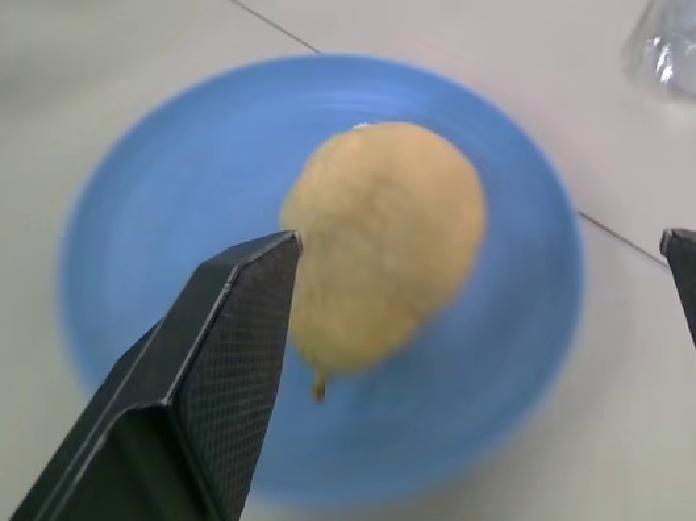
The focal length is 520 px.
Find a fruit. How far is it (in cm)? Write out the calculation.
Pixel: (383, 237)
Edges: (375, 124), (394, 350)
Size in pixels = sqrt((394 - 375)^2 + (350 - 124)^2) = 227 px
Actual size: about 7.9 cm
Distance = focal length * actual size / size in pixels = 520 * 7.9 / 227 = 18.1 cm
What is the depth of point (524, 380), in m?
0.176
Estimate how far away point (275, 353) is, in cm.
8.4
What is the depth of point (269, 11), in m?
0.311
